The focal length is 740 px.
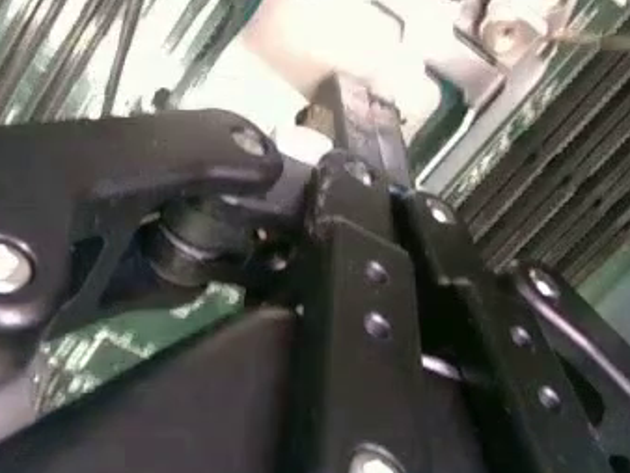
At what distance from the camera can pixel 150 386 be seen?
2.82 inches

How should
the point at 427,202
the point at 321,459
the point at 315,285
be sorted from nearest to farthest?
the point at 321,459, the point at 315,285, the point at 427,202

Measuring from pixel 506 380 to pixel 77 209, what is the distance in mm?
53

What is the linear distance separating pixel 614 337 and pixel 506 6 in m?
0.072

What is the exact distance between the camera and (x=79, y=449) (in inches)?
2.45

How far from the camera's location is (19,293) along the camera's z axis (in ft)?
0.223

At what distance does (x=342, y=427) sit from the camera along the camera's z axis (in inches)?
2.69

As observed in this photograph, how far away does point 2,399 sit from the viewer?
0.070 metres

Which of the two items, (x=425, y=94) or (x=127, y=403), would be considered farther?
(x=425, y=94)

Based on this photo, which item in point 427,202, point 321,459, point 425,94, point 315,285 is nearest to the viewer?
point 321,459

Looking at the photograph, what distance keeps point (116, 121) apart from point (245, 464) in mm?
52

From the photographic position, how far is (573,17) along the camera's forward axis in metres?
0.154

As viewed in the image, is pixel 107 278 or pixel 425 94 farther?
pixel 425 94

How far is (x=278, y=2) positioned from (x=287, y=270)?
6.4cm

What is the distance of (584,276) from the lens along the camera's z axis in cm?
18.7

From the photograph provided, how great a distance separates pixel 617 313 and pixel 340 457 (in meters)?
0.141

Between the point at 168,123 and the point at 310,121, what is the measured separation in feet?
0.176

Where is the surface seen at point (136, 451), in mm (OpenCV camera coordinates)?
(-15, 18, 65)

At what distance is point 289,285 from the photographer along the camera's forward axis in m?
0.102

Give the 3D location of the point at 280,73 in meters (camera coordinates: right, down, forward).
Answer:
(-0.007, -0.034, 0.152)

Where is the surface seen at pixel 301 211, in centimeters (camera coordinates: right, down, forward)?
(-0.2, -0.4, 11.5)

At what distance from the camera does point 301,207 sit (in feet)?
0.381

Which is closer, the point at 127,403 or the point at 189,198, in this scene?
the point at 127,403
